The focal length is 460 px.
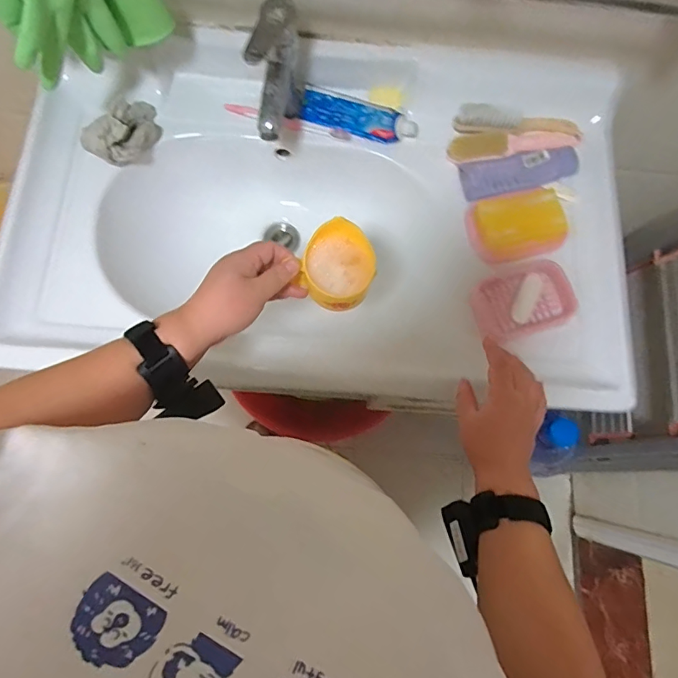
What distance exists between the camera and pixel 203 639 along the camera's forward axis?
178 millimetres

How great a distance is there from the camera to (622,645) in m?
1.202

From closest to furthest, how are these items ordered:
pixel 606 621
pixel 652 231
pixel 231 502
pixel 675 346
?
pixel 231 502, pixel 675 346, pixel 652 231, pixel 606 621

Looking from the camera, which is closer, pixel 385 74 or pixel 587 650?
pixel 587 650

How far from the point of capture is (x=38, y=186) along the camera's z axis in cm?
60.0

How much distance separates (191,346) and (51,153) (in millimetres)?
422

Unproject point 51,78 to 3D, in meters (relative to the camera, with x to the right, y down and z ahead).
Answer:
(-0.316, -0.286, 0.506)

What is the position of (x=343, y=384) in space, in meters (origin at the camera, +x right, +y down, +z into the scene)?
(0.006, 0.058, 0.584)

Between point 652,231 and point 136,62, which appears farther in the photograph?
point 652,231

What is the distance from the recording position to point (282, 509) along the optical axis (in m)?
0.266

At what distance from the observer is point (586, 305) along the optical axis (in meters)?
0.595

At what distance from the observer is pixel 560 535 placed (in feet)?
4.186

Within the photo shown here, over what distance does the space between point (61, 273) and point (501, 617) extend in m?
0.618

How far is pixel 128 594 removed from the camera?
0.599ft

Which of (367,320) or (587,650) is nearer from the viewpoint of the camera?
(587,650)

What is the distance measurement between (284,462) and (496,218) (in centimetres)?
45.9

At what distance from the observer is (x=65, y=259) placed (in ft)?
1.965

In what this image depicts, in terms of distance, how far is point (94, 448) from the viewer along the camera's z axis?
24.0 cm

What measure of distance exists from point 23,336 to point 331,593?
54.0cm

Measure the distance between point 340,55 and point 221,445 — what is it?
0.570 metres

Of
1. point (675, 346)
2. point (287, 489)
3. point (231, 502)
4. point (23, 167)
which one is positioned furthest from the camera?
point (675, 346)

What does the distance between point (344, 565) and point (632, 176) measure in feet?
3.346

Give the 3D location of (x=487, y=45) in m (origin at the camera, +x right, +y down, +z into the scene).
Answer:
(0.197, -0.389, 0.611)
